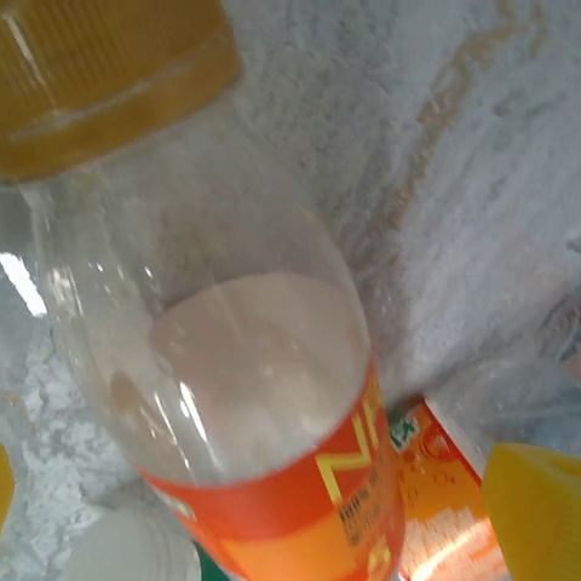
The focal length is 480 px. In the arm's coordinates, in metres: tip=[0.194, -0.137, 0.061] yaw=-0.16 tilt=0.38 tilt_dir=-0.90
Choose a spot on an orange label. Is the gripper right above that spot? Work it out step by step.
Orange label: at (321, 519)
Going straight down, the gripper lands at: (246, 469)
Error right in the image ≈ 0.012 m
Error up in the image ≈ -0.008 m
Image right, in the arm's axes = (cos(yaw), sin(yaw)) = (cos(-0.16), sin(-0.16)) = (0.987, -0.159)
Image up, in the arm's axes = (-sin(yaw), cos(yaw)) = (0.159, 0.987)
Move = error right × image right + error up × image up = 0.012 × (0.987, -0.159) + (-0.008) × (0.159, 0.987) = (0.011, -0.010) m
Target = tip + move = (0.194, -0.137) + (0.011, -0.010) = (0.205, -0.147) m
Distance to move = √(0.011² + (-0.010)²) = 0.015 m
Lined up (within 0.02 m)? 0.015 < 0.02, so yes
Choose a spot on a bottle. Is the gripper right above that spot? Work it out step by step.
Bottle: at (235, 424)
Going straight down, the gripper lands at: (246, 469)
Error right in the image ≈ -0.002 m
Error up in the image ≈ 0.021 m
Image right, in the arm's axes = (cos(yaw), sin(yaw)) = (cos(-0.16), sin(-0.16)) = (0.987, -0.159)
Image up, in the arm's axes = (-sin(yaw), cos(yaw)) = (0.159, 0.987)
Move = error right × image right + error up × image up = -0.002 × (0.987, -0.159) + 0.021 × (0.159, 0.987) = (0.001, 0.021) m
Target = tip + move = (0.194, -0.137) + (0.001, 0.021) = (0.195, -0.116) m
Distance to move = √(0.001² + 0.021²) = 0.021 m
Lined up (within 0.02 m)? 0.021 ≥ 0.02, so no
